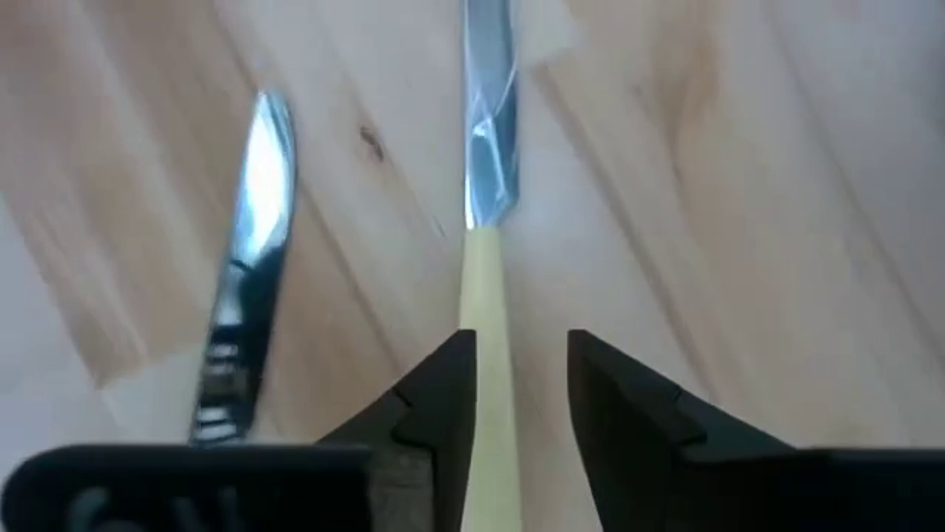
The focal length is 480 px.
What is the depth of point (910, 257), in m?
0.148
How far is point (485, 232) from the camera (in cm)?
14.5
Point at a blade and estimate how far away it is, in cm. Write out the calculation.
Location: (247, 288)
Edge pixels: (224, 267), (279, 277)
Size in the image = √((279 - 224)² + (277 - 267)²) = 56 px
True size ≈ 1.7 cm
Depth = focal length · true size / size in the image = 480 · 1.7 / 56 = 14.6 cm
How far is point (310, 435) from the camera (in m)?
0.139
